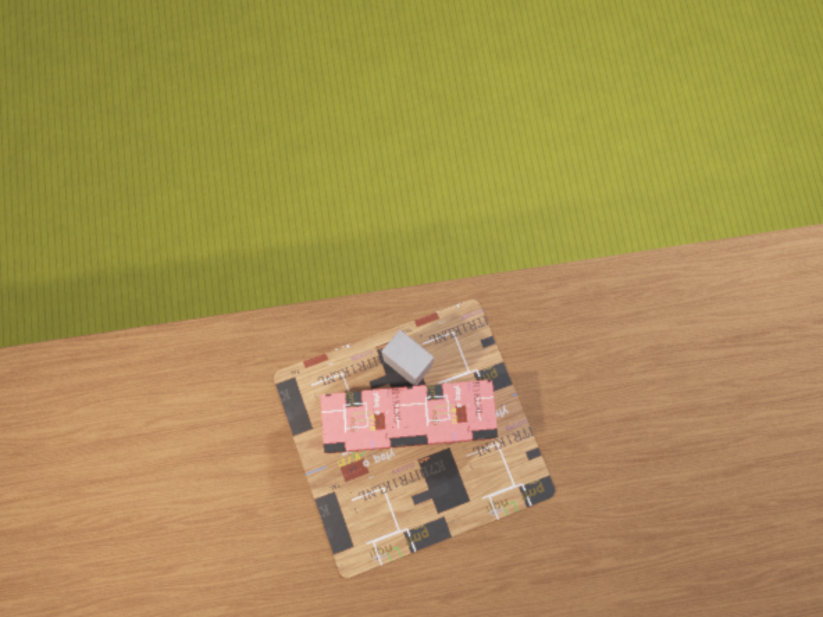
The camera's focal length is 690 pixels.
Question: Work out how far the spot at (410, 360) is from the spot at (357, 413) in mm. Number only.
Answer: 105

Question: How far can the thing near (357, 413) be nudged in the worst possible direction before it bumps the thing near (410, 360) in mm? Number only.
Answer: 7

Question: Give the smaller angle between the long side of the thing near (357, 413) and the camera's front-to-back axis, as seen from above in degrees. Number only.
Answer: 86

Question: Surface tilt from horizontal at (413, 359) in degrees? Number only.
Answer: 0

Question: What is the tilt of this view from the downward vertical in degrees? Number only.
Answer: 13

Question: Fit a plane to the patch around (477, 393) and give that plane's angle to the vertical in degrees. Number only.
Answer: 90

